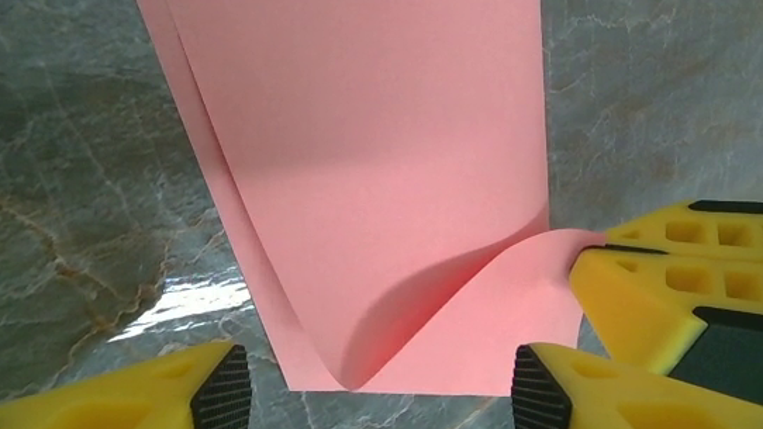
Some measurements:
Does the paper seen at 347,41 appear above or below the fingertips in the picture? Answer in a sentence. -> In the picture, the paper seen at 347,41 is above the fingertips.
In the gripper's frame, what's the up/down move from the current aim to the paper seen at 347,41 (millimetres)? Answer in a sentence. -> Aligning the fingers with the paper seen at 347,41, as seen in the wrist camera, takes a vertical move of 45 mm up.
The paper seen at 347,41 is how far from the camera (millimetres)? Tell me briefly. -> The paper seen at 347,41 sits 112 mm from the camera.
